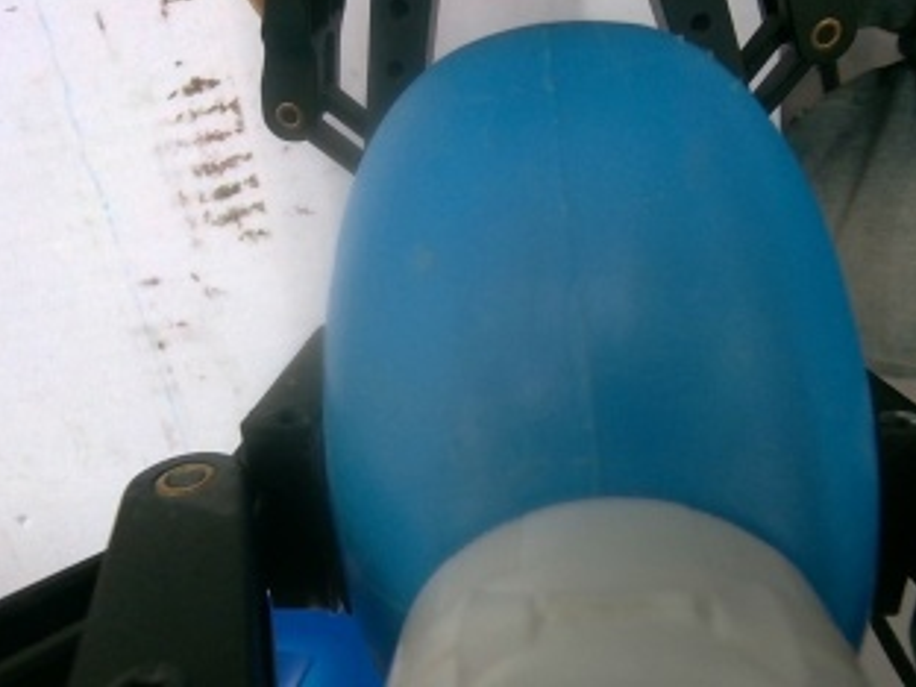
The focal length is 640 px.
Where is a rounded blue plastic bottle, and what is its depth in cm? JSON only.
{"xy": [591, 342], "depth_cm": 6.6}
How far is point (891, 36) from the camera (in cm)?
41.0
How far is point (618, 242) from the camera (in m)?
0.07
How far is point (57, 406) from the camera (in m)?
0.33
